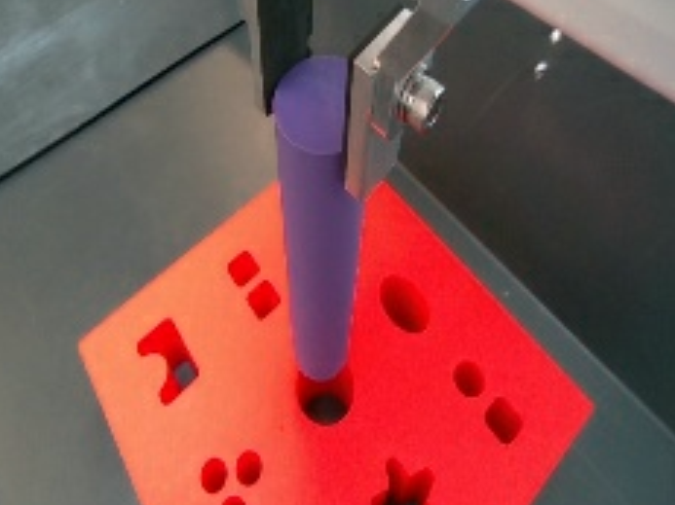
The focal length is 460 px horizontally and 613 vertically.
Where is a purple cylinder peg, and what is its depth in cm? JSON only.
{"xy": [319, 217], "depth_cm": 16.0}
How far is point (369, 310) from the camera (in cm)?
30.0
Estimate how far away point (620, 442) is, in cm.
30.2
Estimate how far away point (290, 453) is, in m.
0.26
